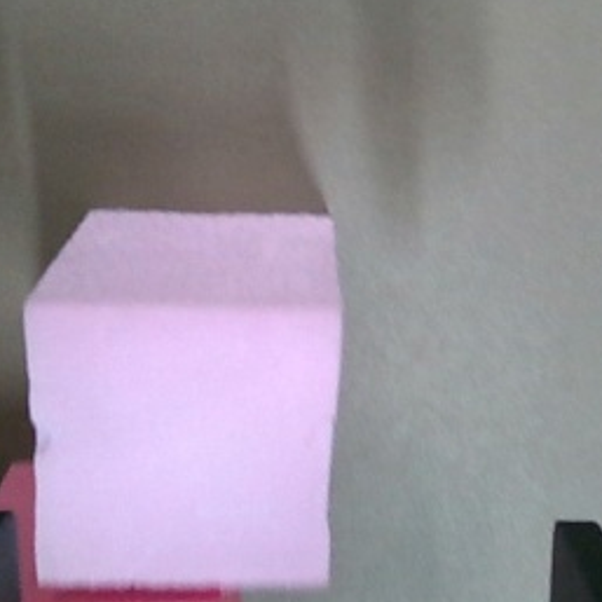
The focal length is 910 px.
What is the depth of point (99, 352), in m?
0.158
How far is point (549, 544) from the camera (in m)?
0.256
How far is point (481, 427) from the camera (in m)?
0.245
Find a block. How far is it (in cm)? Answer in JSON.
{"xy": [183, 331], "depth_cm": 15.9}
